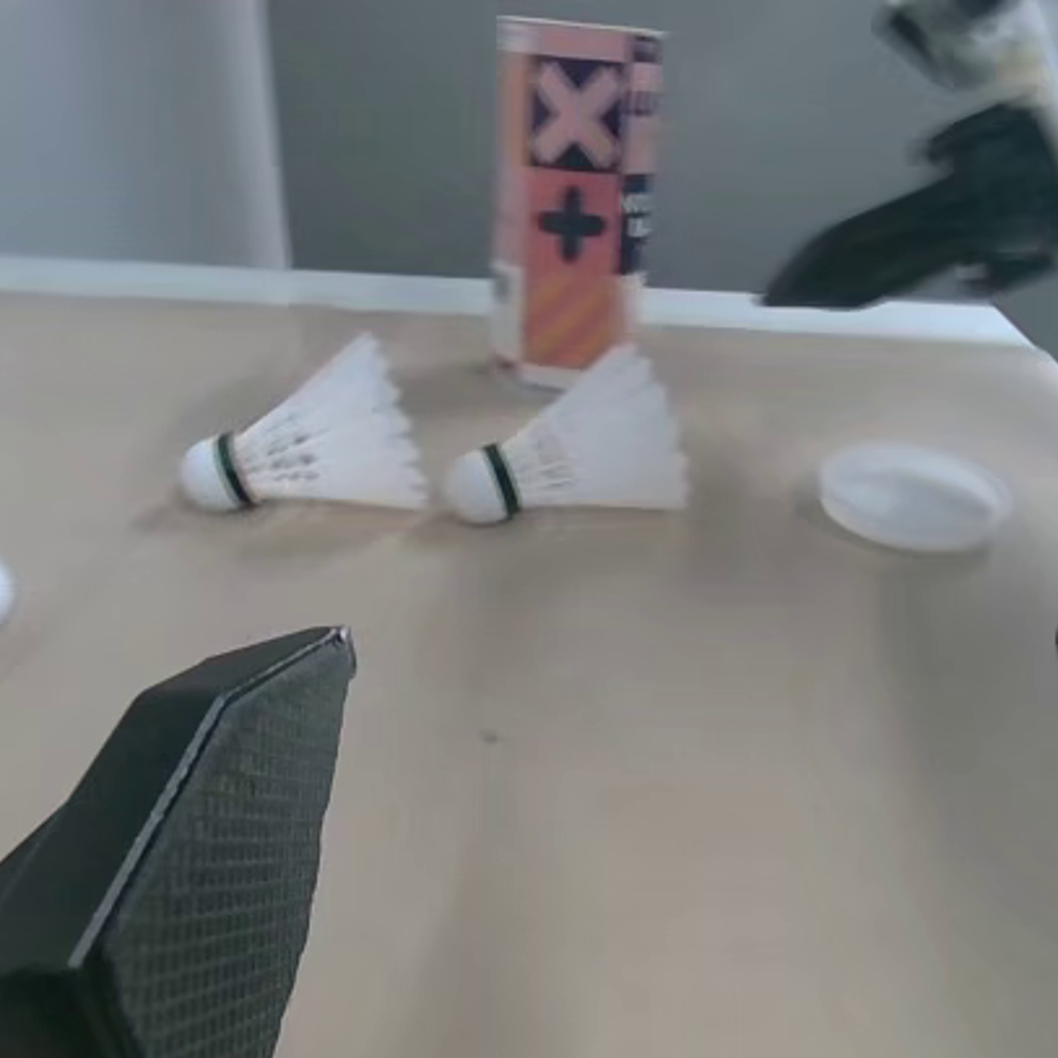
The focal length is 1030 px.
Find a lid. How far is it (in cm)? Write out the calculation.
Location: (913, 497)
Edge pixels: (818, 485), (1008, 512)
Size in pixels = √((1008 − 818)² + (512 − 485)²) = 192 px
True size ≈ 7.1 cm
Depth = focal length × true size ÷ size in pixels = 1030 × 7.1 ÷ 192 = 38.1 cm
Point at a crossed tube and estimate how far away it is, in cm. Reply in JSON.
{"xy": [575, 196], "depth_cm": 42.7}
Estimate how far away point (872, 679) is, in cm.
28.7
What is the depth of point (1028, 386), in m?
0.531
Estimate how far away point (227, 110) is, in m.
0.846
